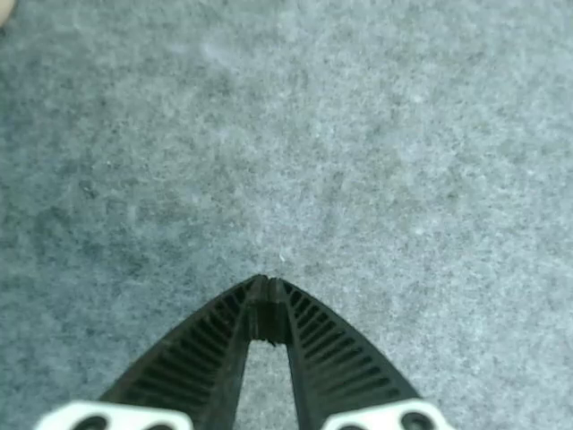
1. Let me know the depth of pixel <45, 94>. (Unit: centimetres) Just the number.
13.2
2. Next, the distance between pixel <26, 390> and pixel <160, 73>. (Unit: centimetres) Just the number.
10.9
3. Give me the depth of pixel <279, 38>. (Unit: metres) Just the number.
0.143
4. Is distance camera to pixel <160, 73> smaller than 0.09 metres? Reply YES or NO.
NO
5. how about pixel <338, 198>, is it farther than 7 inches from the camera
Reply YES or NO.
NO
